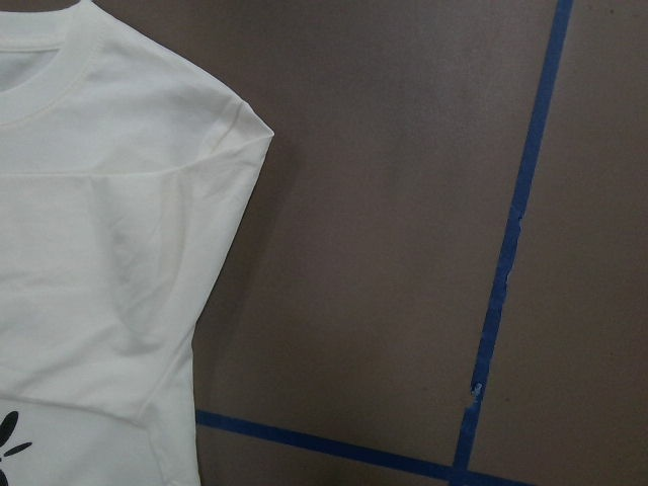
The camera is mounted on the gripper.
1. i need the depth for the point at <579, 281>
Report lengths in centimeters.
I'd estimate 31 cm.
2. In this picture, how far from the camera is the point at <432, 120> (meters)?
The depth is 0.31 m.
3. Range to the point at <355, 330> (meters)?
About 0.31 m from the camera.
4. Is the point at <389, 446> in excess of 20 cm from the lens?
Yes
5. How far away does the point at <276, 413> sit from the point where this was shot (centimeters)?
That's 31 cm.
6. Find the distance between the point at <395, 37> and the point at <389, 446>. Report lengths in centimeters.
It comes to 27 cm.
